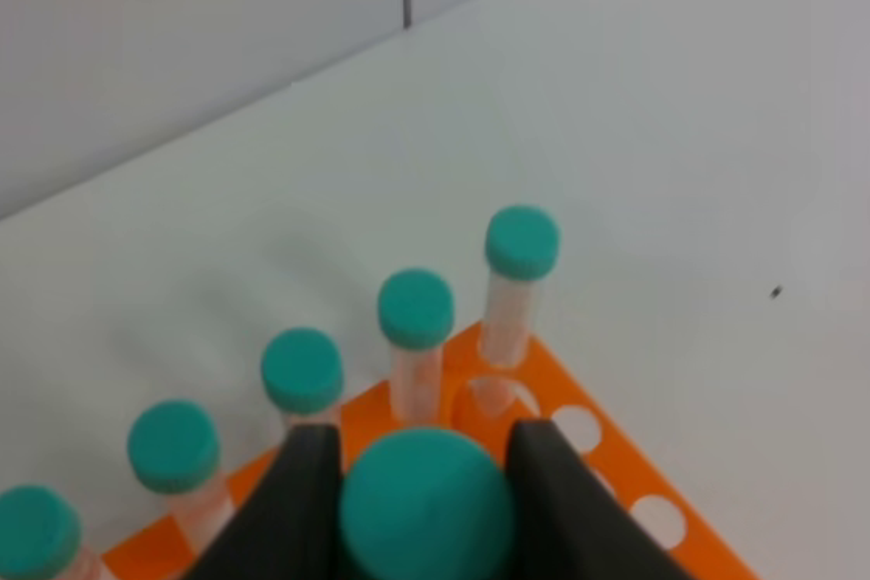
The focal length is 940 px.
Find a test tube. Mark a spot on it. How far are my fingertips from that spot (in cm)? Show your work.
Where the fingertips would meet: pixel (424, 490), depth ≈ 12.4 cm
Test tube: pixel (422, 528), depth ≈ 10.4 cm
Forward = object depth − fingertip depth = 10.4 − 12.4 = -2.0 cm
Right of the fingertips ≈ -0.1 cm
Down from the fingertips ≈ -0.1 cm
Straight-line distance = √(forward² + right² + down²) = √((-2.0)² + (-0.1)² + (-0.1)²) = 2.0 cm
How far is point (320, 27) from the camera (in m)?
0.49
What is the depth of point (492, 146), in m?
0.47
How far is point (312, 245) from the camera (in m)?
0.43
